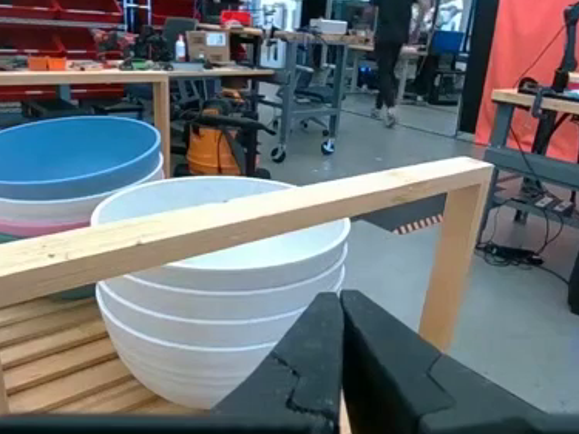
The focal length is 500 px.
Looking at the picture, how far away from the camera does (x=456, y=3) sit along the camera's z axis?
5964mm

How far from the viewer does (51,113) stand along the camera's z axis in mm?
2710

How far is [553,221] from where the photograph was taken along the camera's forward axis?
266.6cm

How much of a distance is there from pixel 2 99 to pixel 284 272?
15.048ft

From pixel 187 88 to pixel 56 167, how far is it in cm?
327.6

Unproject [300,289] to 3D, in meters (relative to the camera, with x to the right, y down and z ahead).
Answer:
(0.005, 0.036, 0.248)

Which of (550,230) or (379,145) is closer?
(550,230)

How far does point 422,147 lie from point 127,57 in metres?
2.726

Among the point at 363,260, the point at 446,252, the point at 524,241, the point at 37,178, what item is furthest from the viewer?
the point at 524,241

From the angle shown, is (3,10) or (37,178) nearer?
(37,178)

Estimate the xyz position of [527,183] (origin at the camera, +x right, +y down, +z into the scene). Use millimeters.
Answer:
(1279, -182, 2677)

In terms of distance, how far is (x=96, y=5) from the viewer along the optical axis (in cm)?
416.1

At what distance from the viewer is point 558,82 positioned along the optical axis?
8.089ft

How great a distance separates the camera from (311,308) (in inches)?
3.74

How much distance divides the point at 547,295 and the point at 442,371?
245.6 cm

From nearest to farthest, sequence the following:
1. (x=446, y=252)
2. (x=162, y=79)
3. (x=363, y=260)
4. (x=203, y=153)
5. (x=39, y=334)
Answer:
(x=446, y=252) → (x=39, y=334) → (x=162, y=79) → (x=363, y=260) → (x=203, y=153)

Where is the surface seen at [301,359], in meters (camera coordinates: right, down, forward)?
(0.002, 0.020, 0.071)

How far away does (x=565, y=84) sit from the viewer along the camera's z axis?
2.431 metres

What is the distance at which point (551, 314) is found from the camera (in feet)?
6.783

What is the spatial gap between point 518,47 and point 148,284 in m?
5.103

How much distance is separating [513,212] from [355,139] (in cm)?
217.4

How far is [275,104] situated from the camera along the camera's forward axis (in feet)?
13.303

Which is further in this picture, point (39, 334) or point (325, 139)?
point (325, 139)
